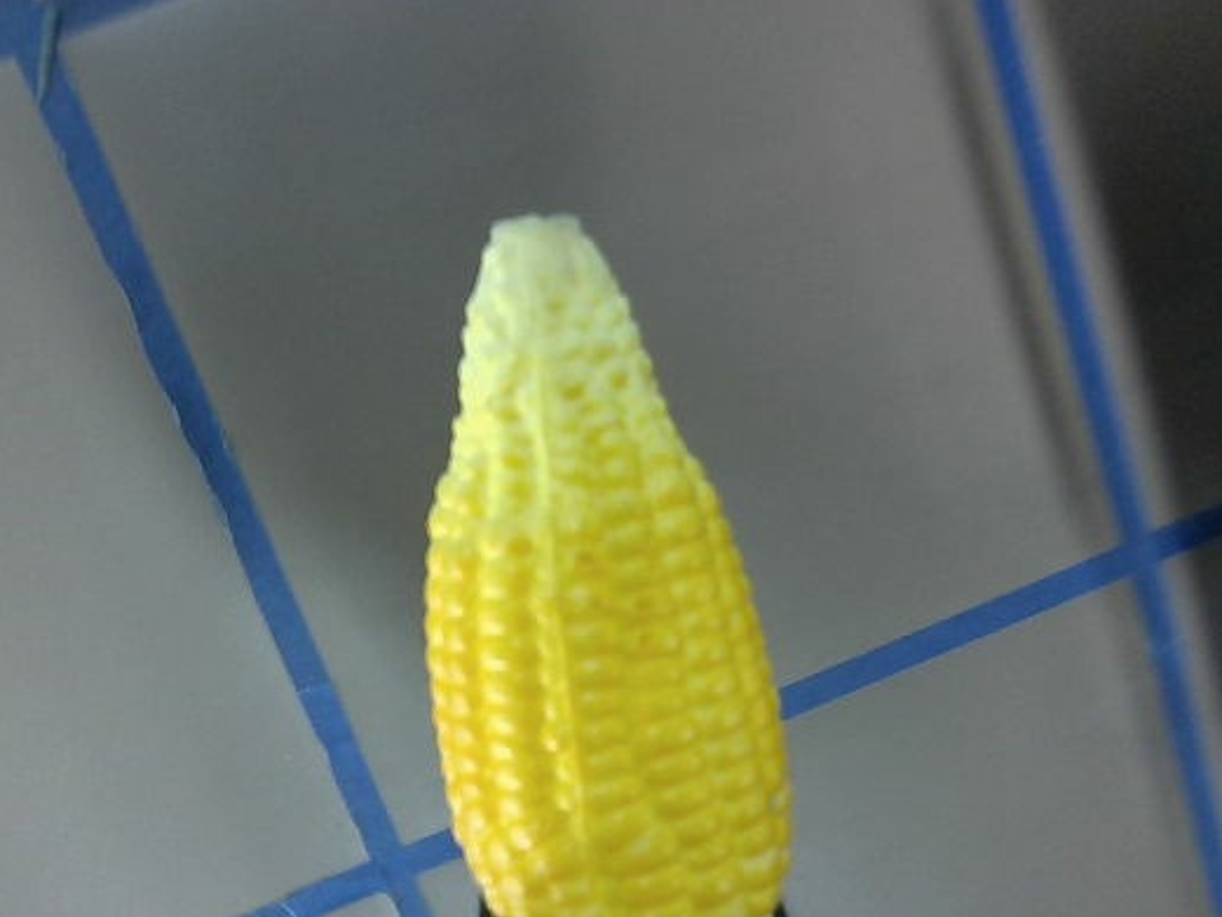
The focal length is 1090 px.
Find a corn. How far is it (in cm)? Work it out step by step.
Pixel: (608, 723)
Edges: (434, 703), (764, 646)
Size in the image = √((764 − 434)² + (703 − 646)²) = 335 px
Actual size ≈ 4.3 cm
Distance from the camera = focal length × actual size ÷ size in the image = 1090 × 4.3 ÷ 335 = 14.0 cm
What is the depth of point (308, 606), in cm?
29.3
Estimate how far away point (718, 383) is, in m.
0.295
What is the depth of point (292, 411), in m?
0.282
